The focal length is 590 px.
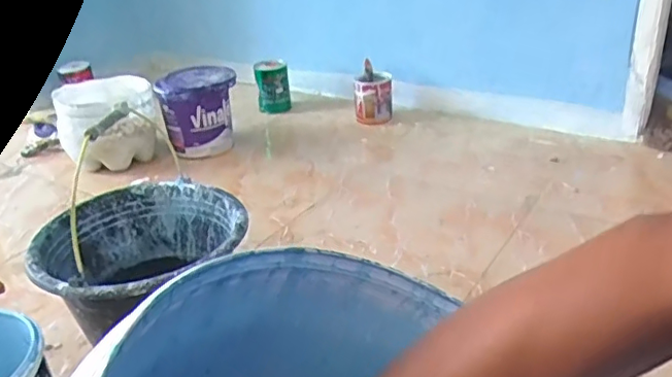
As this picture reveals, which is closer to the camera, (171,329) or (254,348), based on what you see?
(171,329)

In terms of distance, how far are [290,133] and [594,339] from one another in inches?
57.31

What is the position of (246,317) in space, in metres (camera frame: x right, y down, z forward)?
(-0.052, 0.075, 0.342)

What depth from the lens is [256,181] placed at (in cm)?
138.1

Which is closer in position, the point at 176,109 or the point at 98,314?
the point at 98,314

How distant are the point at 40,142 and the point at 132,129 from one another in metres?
0.35

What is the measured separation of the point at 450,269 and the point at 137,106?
874mm

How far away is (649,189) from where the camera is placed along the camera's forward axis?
121.5 centimetres

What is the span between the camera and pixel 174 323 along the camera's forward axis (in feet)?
0.93

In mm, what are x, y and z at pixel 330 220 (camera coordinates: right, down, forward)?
(-11, 63, 1143)

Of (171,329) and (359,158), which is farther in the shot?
(359,158)

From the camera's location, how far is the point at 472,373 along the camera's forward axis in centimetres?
28.6

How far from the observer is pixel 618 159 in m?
1.34

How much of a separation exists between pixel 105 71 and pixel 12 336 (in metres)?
1.77

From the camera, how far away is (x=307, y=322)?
1.223ft

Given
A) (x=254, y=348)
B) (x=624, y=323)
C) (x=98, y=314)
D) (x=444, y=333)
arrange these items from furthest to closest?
(x=98, y=314) > (x=254, y=348) > (x=444, y=333) > (x=624, y=323)

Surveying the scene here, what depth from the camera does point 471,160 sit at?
4.114ft

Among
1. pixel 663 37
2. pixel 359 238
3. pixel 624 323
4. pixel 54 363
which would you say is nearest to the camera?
pixel 624 323

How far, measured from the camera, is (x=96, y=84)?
156.7 centimetres

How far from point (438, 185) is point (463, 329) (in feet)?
3.18

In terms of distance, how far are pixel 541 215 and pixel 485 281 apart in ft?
0.76

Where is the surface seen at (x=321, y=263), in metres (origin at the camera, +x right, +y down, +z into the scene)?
(-0.009, 0.044, 0.345)

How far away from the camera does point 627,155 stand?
136.9 cm
